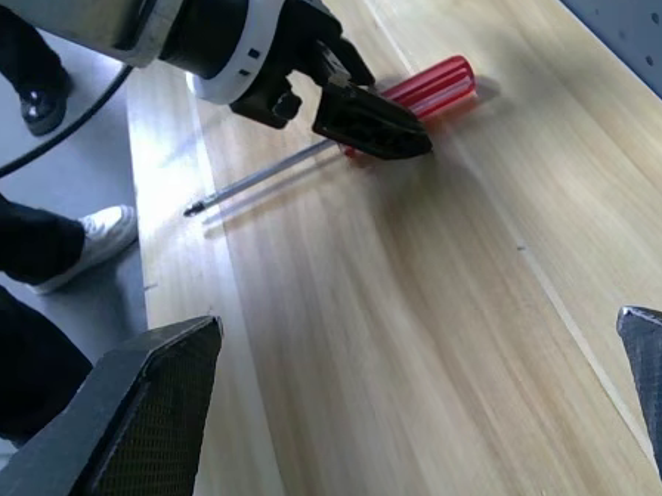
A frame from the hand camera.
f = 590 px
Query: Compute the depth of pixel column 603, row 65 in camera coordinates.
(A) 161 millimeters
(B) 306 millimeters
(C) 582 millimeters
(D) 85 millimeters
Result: B
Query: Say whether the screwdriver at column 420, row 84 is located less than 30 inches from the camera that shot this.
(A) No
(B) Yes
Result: B
